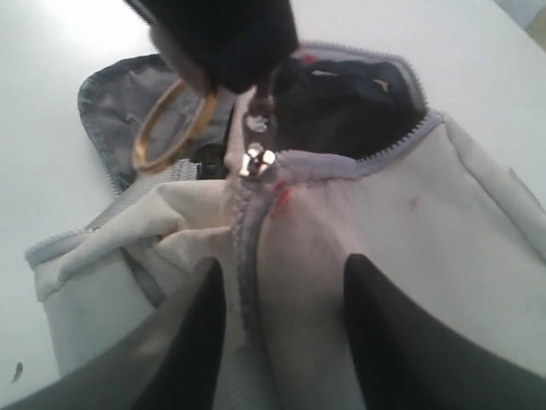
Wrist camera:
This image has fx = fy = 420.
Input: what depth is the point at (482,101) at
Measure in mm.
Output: From the viewpoint of this photo, the point at (482,101) is 469 mm away.
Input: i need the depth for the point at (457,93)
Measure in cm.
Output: The point at (457,93) is at a depth of 46.9 cm.
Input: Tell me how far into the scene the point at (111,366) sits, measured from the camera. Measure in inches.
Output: Seen from the camera, the point at (111,366) lies at a depth of 2.8 in.
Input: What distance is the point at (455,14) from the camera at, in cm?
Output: From where the picture was taken, the point at (455,14) is about 55.6 cm away.
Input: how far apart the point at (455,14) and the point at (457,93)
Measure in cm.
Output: Between the point at (455,14) and the point at (457,93), the distance is 15.4 cm.
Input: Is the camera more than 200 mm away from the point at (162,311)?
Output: no
